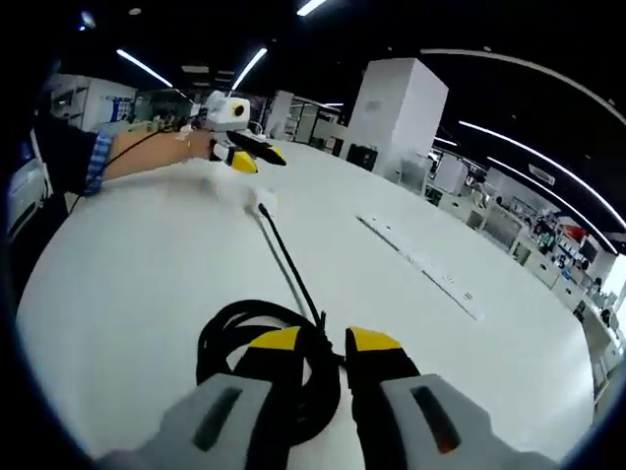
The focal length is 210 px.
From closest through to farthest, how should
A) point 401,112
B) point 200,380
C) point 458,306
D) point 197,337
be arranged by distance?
point 200,380 < point 197,337 < point 458,306 < point 401,112

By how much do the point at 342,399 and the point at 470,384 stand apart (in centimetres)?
13.3

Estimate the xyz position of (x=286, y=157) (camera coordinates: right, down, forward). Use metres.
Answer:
(-0.124, -0.361, 0.914)

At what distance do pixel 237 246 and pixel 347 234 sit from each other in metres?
0.178

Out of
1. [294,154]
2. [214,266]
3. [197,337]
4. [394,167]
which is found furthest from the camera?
[394,167]

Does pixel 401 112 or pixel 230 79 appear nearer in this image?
pixel 401 112

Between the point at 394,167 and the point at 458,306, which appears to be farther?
the point at 394,167

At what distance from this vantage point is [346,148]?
3385 millimetres

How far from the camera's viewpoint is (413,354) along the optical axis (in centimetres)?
14.8

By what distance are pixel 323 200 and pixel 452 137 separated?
589.0 cm

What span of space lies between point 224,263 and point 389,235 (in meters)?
0.285

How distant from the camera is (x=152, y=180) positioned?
13.68 inches

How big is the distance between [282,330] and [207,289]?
102mm

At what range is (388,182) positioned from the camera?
39.83 inches

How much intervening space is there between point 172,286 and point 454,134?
6.076 m

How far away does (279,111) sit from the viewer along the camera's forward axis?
238.28 inches

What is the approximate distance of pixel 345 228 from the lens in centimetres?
35.5

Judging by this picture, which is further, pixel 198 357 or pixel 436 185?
pixel 436 185

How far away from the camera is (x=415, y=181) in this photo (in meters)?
2.320

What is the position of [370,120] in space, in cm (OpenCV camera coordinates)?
(88.8, -182.0, 284.8)

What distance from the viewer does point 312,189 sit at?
1.691ft

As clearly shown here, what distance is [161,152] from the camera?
0.306 meters

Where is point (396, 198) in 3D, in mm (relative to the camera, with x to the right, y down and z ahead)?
(298, -133, 699)
